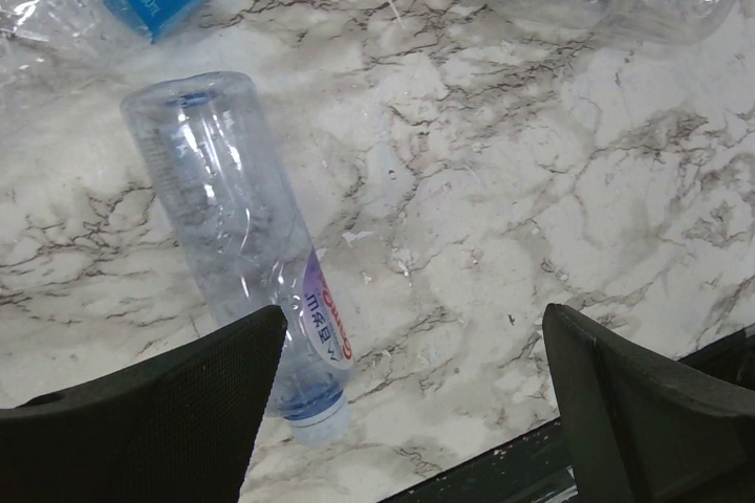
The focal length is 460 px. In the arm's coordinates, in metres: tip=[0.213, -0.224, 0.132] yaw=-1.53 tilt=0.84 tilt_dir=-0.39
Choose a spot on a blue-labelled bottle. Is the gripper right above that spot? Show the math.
Blue-labelled bottle: pixel (194, 117)
Where the gripper would land: (329, 262)
Gap right in the image ~ -0.065 m
Gap up in the image ~ 0.077 m
Image right, in the arm's axes = (cos(yaw), sin(yaw)) = (cos(-1.53), sin(-1.53)) = (0.041, -0.999)
Image up, in the arm's axes = (-sin(yaw), cos(yaw)) = (0.999, 0.041)
Move = gap right * image right + gap up * image up = -0.065 * (0.041, -0.999) + 0.077 * (0.999, 0.041) = (0.074, 0.068) m
New position = tip + move = (0.213, -0.224) + (0.074, 0.068) = (0.287, -0.156) m
Length of the move = sqrt(0.074**2 + 0.068**2) = 0.100 m
Lined up (within 0.02 m)? 0.100 >= 0.02, so no
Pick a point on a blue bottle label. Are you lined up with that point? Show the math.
Blue bottle label: pixel (324, 329)
Where the gripper would land: (329, 262)
Gap right in the image ~ -0.014 m
Gap up in the image ~ -0.023 m
Image right, in the arm's axes = (cos(yaw), sin(yaw)) = (cos(-1.53), sin(-1.53)) = (0.041, -0.999)
Image up, in the arm's axes = (-sin(yaw), cos(yaw)) = (0.999, 0.041)
Move = gap right * image right + gap up * image up = -0.014 * (0.041, -0.999) + (-0.023) * (0.999, 0.041) = (-0.024, 0.013) m
New position = tip + move = (0.213, -0.224) + (-0.024, 0.013) = (0.189, -0.211) m
Length of the move = sqrt((-0.024)**2 + 0.013**2) = 0.027 m
Lined up (within 0.02 m)? 0.027 >= 0.02, so no
